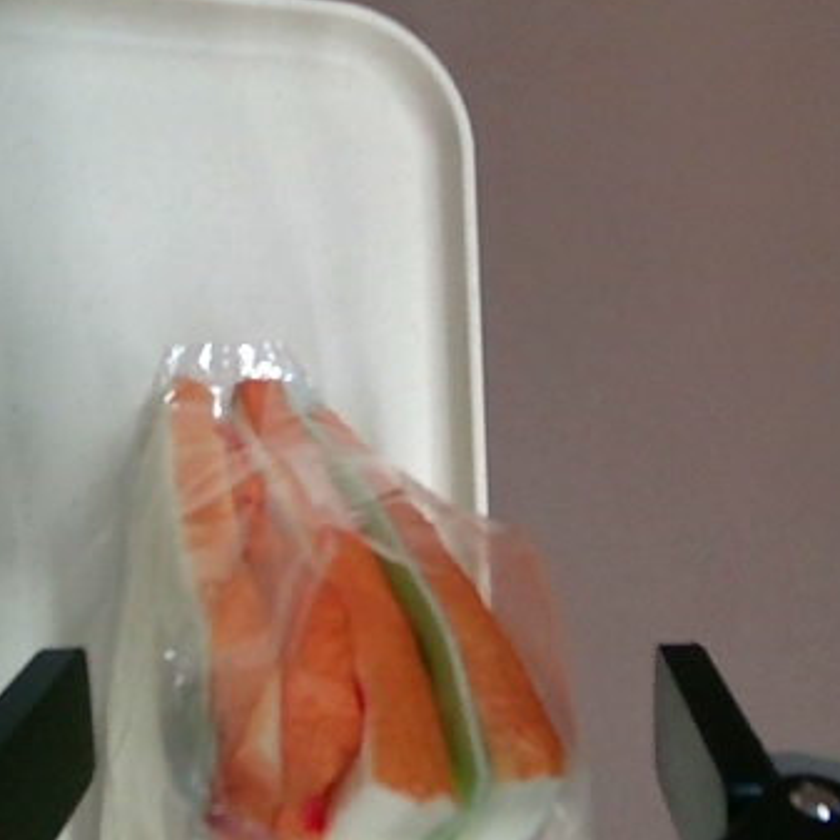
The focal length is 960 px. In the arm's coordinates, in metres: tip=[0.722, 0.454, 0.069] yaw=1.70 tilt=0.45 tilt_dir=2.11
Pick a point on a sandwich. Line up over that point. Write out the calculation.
Sandwich: at (357, 674)
Where the gripper would land: (381, 655)
Error right in the picture ≈ -0.011 m
Error up in the picture ≈ 0.003 m
Picture right, in the arm's axes = (cos(yaw), sin(yaw)) = (cos(1.70), sin(1.70)) = (-0.129, 0.992)
Picture up, in the arm's axes = (-sin(yaw), cos(yaw)) = (-0.992, -0.129)
Move = error right × picture right + error up × picture up = -0.011 × (-0.129, 0.992) + 0.003 × (-0.992, -0.129) = (-0.002, -0.011) m
New position = tip + move = (0.722, 0.454) + (-0.002, -0.011) = (0.720, 0.443) m
Distance to move = √((-0.002)² + (-0.011)²) = 0.011 m
Lined up to begin with (within 0.02 m)? 0.011 < 0.02, so yes
